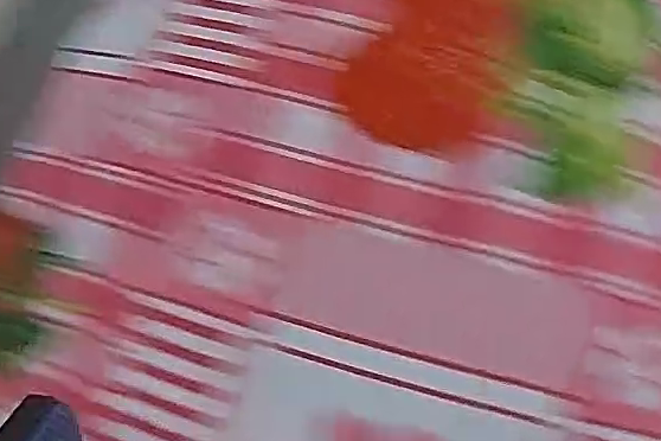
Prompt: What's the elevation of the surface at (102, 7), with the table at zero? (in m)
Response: 0.000 m

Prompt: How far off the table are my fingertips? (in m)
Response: 0.022 m

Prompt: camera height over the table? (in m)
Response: 0.155 m

